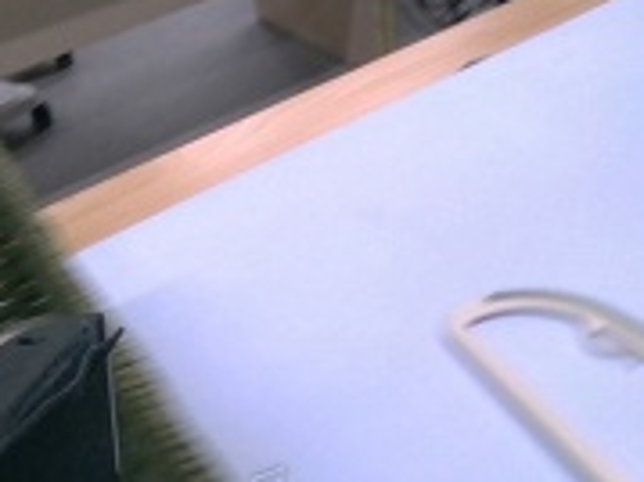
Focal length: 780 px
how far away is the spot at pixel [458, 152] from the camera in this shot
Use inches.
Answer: The spot at pixel [458, 152] sits about 19.2 inches away.
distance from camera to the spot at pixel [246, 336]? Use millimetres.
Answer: The depth is 381 millimetres.
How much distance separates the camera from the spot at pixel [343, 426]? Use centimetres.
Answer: Looks like 32.9 centimetres.
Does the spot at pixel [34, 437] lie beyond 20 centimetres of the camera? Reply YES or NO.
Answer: NO.
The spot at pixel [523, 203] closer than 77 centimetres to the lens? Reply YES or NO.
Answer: YES.
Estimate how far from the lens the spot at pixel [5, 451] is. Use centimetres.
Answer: Depth: 6.9 centimetres.
